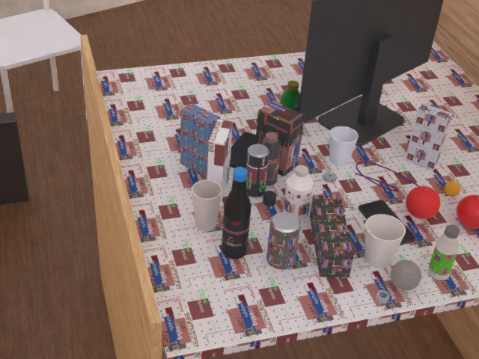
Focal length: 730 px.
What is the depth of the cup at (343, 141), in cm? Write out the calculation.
Physical size ≈ 10.4 cm
Edges: (343, 126), (343, 165)
Apparent size = 165 - 126 = 39 px
Distance = focal length * physical size / apparent size = 730 * 10.4 / 39 = 194.7 cm
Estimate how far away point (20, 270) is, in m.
2.84
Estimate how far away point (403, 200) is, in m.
1.85
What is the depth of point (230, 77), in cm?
227.5
